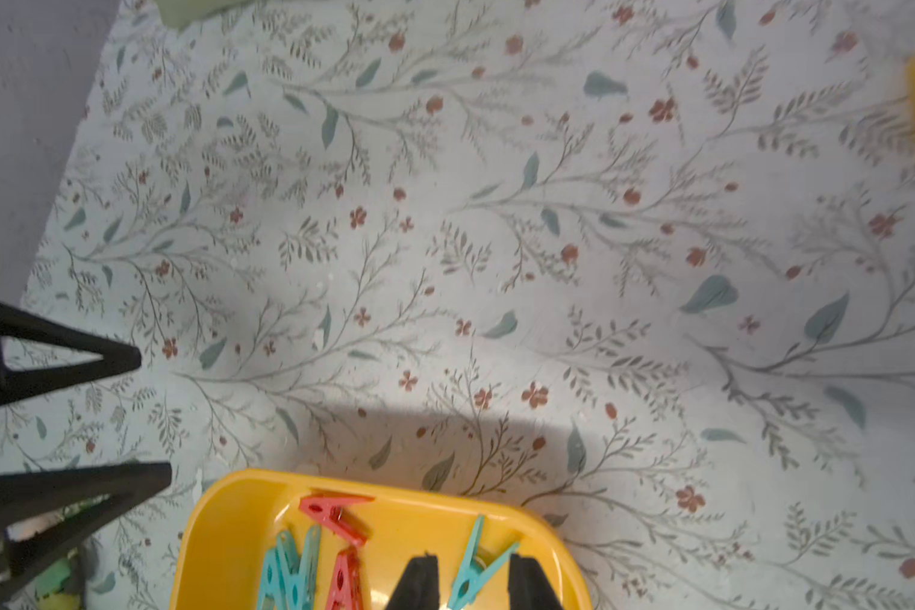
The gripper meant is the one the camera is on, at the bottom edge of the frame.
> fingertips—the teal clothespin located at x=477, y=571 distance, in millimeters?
176 mm
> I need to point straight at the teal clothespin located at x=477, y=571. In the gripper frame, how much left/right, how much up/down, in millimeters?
right by 3 mm, then down by 140 mm
